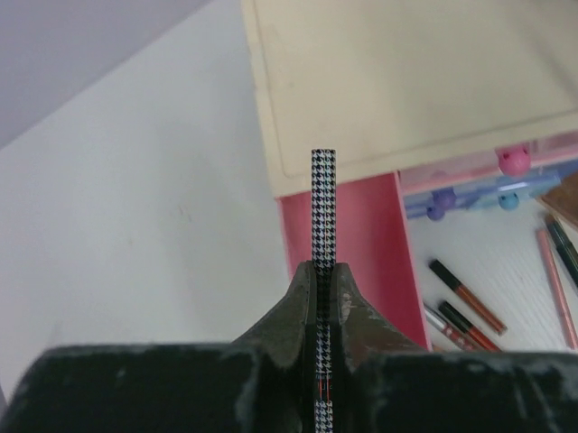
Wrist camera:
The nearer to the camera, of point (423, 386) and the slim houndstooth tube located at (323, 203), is point (423, 386).
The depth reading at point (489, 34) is 21.5 centimetres.
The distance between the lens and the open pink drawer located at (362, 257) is 23.6 centimetres.
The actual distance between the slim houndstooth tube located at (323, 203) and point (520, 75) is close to 16.4 centimetres.
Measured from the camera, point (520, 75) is 20.7 centimetres away.
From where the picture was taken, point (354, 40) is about 23.7 centimetres away.
